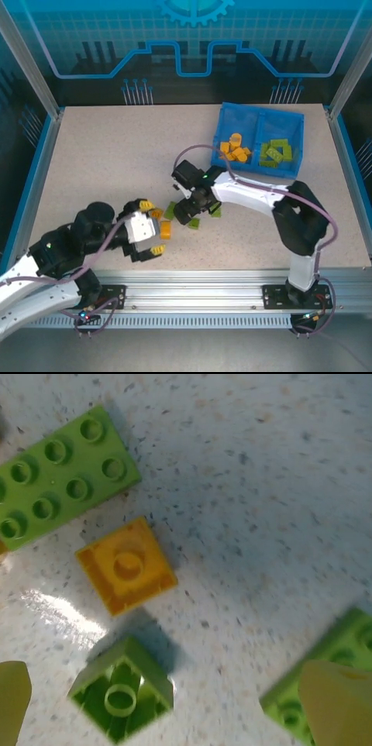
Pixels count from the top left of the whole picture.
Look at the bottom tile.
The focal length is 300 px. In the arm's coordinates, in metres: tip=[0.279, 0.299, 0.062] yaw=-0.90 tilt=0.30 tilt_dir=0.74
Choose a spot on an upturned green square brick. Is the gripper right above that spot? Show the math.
Upturned green square brick: pixel (123, 696)
Where the gripper would land: (165, 621)
Error right in the picture ≈ -0.018 m
Error up in the picture ≈ -0.028 m
Picture right, in the arm's axes = (cos(yaw), sin(yaw)) = (cos(-0.90), sin(-0.90)) = (0.622, -0.783)
Picture up, in the arm's axes = (-sin(yaw), cos(yaw)) = (0.783, 0.622)
Move = error right × picture right + error up × picture up = -0.018 × (0.622, -0.783) + (-0.028) × (0.783, 0.622) = (-0.033, -0.003) m
Goal = tip + move = (0.279, 0.299) + (-0.033, -0.003) = (0.246, 0.296) m
Length of the move = √((-0.033)² + (-0.003)²) = 0.033 m
Lined up (within 0.02 m)? 0.033 ≥ 0.02, so no
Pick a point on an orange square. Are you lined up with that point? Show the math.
Orange square: pixel (127, 565)
Where the gripper would land: (165, 621)
Error right in the picture ≈ -0.016 m
Error up in the picture ≈ 0.028 m
Picture right, in the arm's axes = (cos(yaw), sin(yaw)) = (cos(-0.90), sin(-0.90)) = (0.622, -0.783)
Picture up, in the arm's axes = (-sin(yaw), cos(yaw)) = (0.783, 0.622)
Move = error right × picture right + error up × picture up = -0.016 × (0.622, -0.783) + 0.028 × (0.783, 0.622) = (0.012, 0.030) m
Goal = tip + move = (0.279, 0.299) + (0.012, 0.030) = (0.291, 0.329) m
Length of the move = √(0.012² + 0.030²) = 0.032 m
Lined up (within 0.02 m)? 0.032 ≥ 0.02, so no
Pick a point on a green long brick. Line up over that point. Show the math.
Green long brick: pixel (56, 474)
Where the gripper would land: (165, 621)
Error right in the picture ≈ -0.043 m
Error up in the picture ≈ 0.065 m
Picture right, in the arm's axes = (cos(yaw), sin(yaw)) = (cos(-0.90), sin(-0.90)) = (0.622, -0.783)
Picture up, in the arm's axes = (-sin(yaw), cos(yaw)) = (0.783, 0.622)
Move = error right × picture right + error up × picture up = -0.043 × (0.622, -0.783) + 0.065 × (0.783, 0.622) = (0.024, 0.074) m
Goal = tip + move = (0.279, 0.299) + (0.024, 0.074) = (0.303, 0.373) m
Length of the move = √(0.024² + 0.074²) = 0.078 m
Already lined up (within 0.02 m)? 0.078 ≥ 0.02, so no
